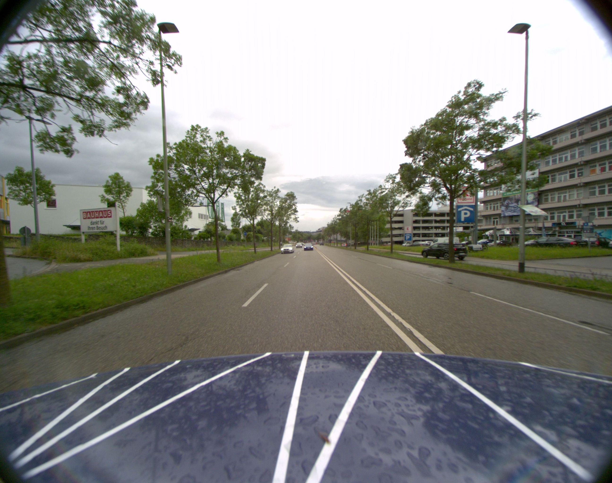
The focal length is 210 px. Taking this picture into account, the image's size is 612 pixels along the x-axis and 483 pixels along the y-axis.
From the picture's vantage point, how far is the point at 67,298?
5408 millimetres

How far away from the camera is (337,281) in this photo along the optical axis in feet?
29.2

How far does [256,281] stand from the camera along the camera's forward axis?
9.74 meters

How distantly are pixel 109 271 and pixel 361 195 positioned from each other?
31.3m

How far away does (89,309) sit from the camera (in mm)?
5158

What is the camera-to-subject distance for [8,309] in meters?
4.33

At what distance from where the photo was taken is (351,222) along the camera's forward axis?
45803mm

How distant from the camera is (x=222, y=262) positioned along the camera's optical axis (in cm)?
1498

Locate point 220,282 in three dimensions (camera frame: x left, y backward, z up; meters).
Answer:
(3.98, -9.84, -1.77)

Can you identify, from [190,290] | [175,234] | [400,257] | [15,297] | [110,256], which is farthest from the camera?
[175,234]

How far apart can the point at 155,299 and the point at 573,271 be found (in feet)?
67.5

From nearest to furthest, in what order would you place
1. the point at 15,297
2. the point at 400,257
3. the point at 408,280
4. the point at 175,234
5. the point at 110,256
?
1. the point at 15,297
2. the point at 408,280
3. the point at 110,256
4. the point at 400,257
5. the point at 175,234

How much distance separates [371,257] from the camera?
22817 mm

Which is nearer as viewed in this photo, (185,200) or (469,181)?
(185,200)

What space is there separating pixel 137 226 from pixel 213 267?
15652 millimetres

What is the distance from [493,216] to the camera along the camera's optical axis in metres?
63.0

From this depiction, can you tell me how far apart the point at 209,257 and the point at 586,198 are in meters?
69.9

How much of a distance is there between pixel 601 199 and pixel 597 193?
7.78 feet

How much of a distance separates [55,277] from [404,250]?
39426mm

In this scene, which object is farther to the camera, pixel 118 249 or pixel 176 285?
pixel 118 249

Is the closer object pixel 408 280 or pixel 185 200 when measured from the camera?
pixel 408 280

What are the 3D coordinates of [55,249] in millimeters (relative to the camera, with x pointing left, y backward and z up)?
(12863, -10963, -309)

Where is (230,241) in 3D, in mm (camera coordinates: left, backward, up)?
(14387, -40315, 519)
